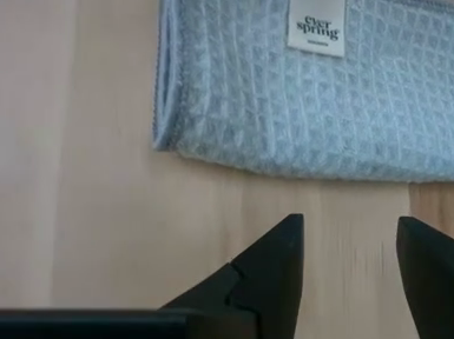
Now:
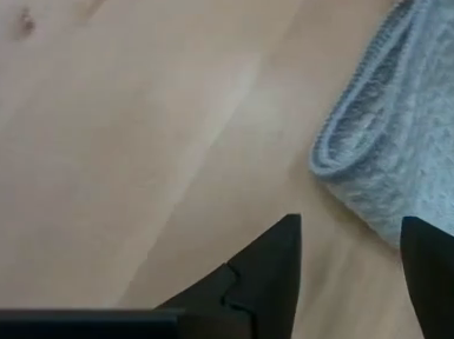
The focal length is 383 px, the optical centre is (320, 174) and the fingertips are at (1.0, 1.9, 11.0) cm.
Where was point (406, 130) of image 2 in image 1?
[207, 71]
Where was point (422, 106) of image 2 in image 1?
[226, 44]
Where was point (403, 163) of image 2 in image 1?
[222, 99]
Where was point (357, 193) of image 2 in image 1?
[197, 145]
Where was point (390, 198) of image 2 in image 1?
[230, 135]
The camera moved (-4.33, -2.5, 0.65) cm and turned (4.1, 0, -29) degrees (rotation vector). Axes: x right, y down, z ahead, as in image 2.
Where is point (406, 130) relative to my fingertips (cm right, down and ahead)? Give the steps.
In image 1: (207, 71)
Lens distortion: small
Without the rotation = (207, 71) rotated by (-4.1, 0, 29) degrees = (265, 58)
Disparity in x = 265 - 406 = -141 px
Pixels from centre = 265 - 320 = -55 px
Depth = (focal length × move right - pixels from centre × move ahead) / disparity = (383 × (-4.33) - (-55) × 0.65) / (-141) = (-1658.39 - (-35.75)) / (-141) = -1622.64 / (-141) = 11.5 cm
Right of the camera = (x - centre x) × depth / focal length = (406 - 320) × 11.5 / 383 = 2.6 cm
Down from the camera = (y - centre y) × depth / focal length = (130 - 174) × 11.5 / 383 = -1.3 cm
From the fingertips = (right, down, depth) - fingertips = (2.6, -1.3, 11.5) - (1.0, 1.9, 11.0) = (1.6, -3.2, 0.5) cm
Between the fingers? no
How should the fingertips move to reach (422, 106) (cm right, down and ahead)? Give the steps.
In image 1: (226, 44)
Lens distortion: small
Without the rotation = (226, 44) rotated by (-4.1, 0, 29) degrees = (295, 45)
Disparity in x = 295 - 422 = -127 px
Pixels from centre = 295 - 320 = -25 px
Depth = (focal length × move right - pixels from centre × move ahead) / disparity = (383 × (-4.33) - (-25) × 0.65) / (-127) = (-1658.39 - (-16.25)) / (-127) = -1642.14 / (-127) = 12.9 cm
Right of the camera = (x - centre x) × depth / focal length = (422 - 320) × 12.9 / 383 = 3.4 cm
Down from the camera = (y - centre y) × depth / focal length = (106 - 174) × 12.9 / 383 = -2.3 cm
From the fingertips = (right, down, depth) - fingertips = (3.4, -2.3, 12.9) - (1.0, 1.9, 11.0) = (2.4, -4.2, 1.9) cm
Between the fingers? no
